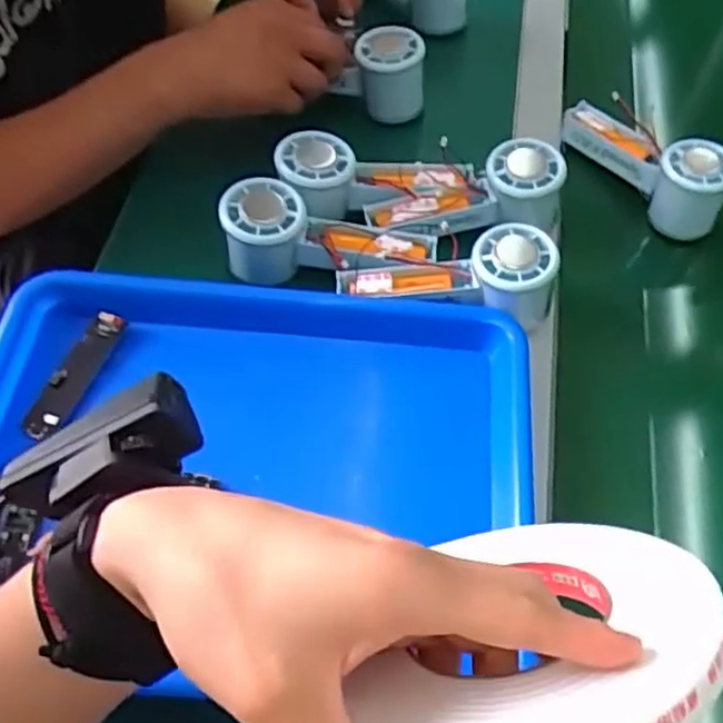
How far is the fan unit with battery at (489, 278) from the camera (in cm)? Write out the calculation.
Edge pixels: (337, 272), (549, 314)
True size: about 14.9 cm
Apparent size = sqrt((549 - 337)^2 + (314 - 272)^2) = 216 px
Focal length: about 740 px
Distance = focal length * true size / apparent size = 740 * 14.9 / 216 = 51.0 cm
